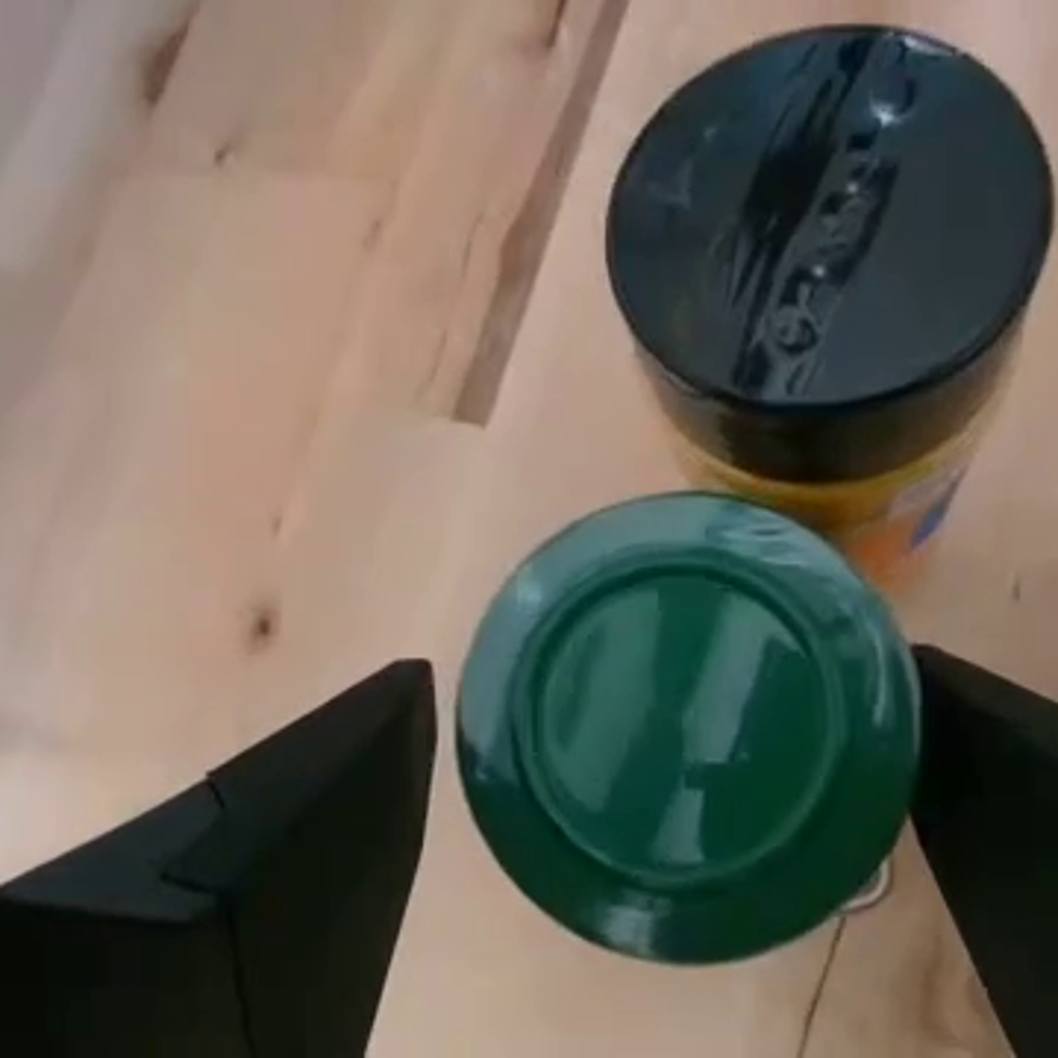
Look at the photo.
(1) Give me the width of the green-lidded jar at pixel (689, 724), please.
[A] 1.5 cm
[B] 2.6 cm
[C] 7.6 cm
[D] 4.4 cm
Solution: [D]
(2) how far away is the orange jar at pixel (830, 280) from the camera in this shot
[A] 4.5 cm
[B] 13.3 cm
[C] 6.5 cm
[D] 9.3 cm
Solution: [D]
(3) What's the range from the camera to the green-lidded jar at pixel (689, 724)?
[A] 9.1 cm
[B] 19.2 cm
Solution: [A]
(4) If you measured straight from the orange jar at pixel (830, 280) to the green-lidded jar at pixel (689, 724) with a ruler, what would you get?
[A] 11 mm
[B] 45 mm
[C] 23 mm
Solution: [B]
